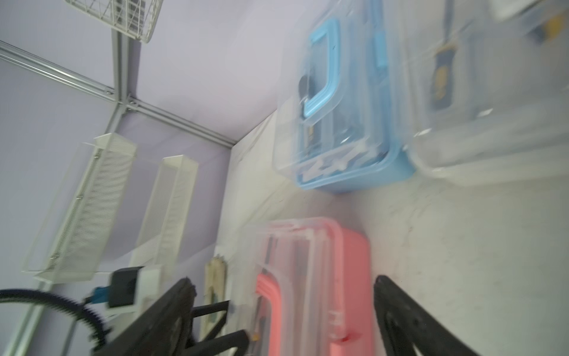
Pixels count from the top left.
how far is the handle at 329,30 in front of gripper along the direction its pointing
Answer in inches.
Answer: 10.1 inches.
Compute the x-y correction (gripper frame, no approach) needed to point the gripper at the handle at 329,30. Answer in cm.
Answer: Right 6.1 centimeters, then up 13.0 centimeters.
